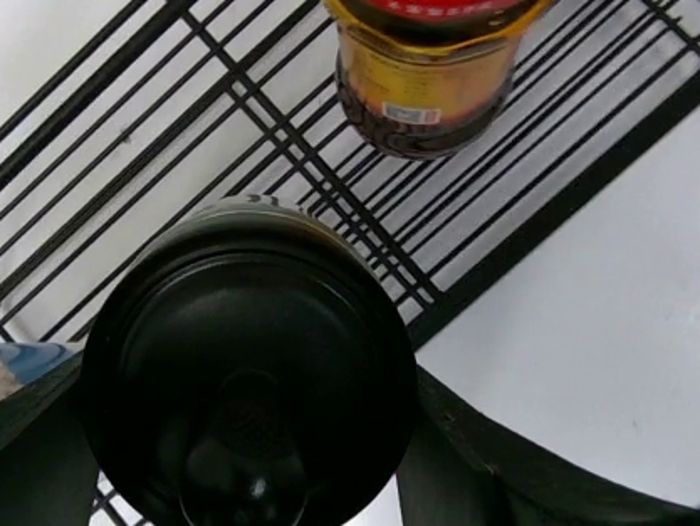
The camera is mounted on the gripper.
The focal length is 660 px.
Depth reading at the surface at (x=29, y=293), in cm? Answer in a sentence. The distance from the camera to the surface at (x=29, y=293) comes out to 41.9 centimeters.
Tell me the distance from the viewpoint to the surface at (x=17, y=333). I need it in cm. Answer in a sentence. Looking through the camera, the surface at (x=17, y=333) is about 41.7 centimeters away.
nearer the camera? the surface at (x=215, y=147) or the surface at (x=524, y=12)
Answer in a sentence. Comparing the surface at (x=215, y=147) with the surface at (x=524, y=12), the nearer to the camera is the surface at (x=524, y=12).
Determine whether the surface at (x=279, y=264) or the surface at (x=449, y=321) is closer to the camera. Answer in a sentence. In this photo, of the surface at (x=279, y=264) and the surface at (x=449, y=321), the one closer to the camera is the surface at (x=279, y=264).
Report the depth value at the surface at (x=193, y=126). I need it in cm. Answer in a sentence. Relative to the camera, the surface at (x=193, y=126) sits at a depth of 42.6 centimeters.
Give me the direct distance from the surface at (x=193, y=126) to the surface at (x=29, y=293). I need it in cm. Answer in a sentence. The Euclidean distance from the surface at (x=193, y=126) to the surface at (x=29, y=293) measures 15.6 centimeters.
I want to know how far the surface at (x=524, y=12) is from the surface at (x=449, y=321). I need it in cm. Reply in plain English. Straight-line distance, the surface at (x=524, y=12) to the surface at (x=449, y=321): 11.4 centimeters.
